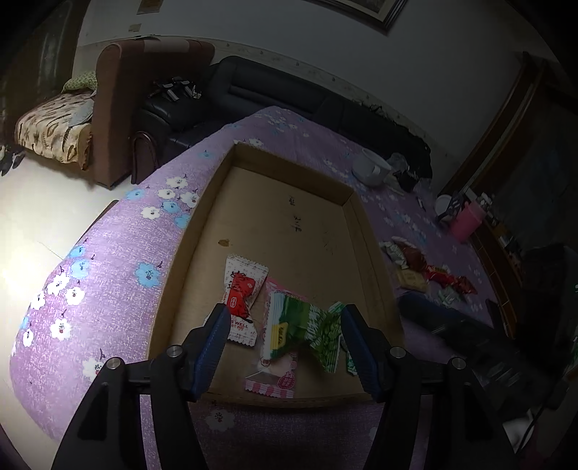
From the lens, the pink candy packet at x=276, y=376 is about one hundred thirty-eight millimetres away.
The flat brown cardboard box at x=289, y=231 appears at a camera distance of two hundred sixty-four millimetres.
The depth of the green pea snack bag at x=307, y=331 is one hundred forty-seven millimetres.
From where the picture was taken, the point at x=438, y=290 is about three hundred thirty millimetres away.
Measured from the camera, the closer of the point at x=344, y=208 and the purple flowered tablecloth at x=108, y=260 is the purple flowered tablecloth at x=108, y=260.
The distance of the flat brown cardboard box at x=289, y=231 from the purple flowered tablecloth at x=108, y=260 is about one hundred ninety-eight millimetres.
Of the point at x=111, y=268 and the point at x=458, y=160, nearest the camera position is the point at x=111, y=268.
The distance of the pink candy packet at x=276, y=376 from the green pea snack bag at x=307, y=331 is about forty millimetres.
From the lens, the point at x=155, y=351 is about one hundred seven millimetres away.
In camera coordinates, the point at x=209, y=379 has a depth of seventy-five millimetres.
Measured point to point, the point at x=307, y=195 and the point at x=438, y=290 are two hundred ninety-two millimetres apart.
